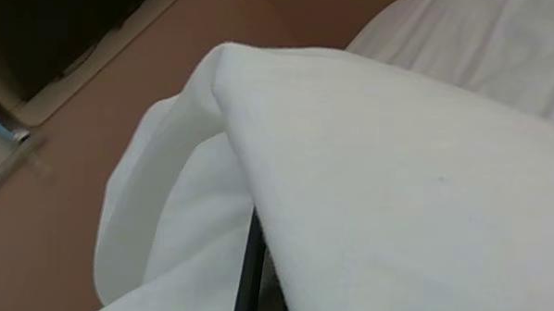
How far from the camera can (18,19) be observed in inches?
65.23

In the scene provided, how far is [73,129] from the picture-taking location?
5.404 ft

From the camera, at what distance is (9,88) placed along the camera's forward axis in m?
1.668

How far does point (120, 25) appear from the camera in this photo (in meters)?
1.797

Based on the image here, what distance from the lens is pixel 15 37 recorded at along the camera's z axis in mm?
1651

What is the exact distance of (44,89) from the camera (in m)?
1.666
